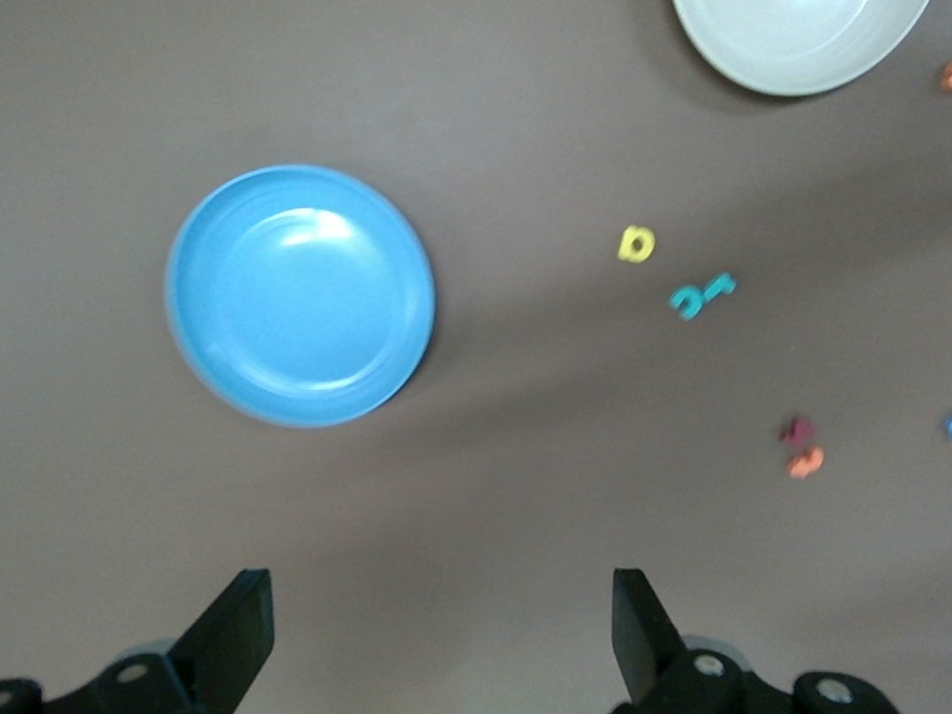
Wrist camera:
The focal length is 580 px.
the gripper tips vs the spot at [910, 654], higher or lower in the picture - Higher.
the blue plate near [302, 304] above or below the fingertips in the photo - Above.
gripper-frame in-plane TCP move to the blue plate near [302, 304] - 131 mm to the left; 83 mm up.
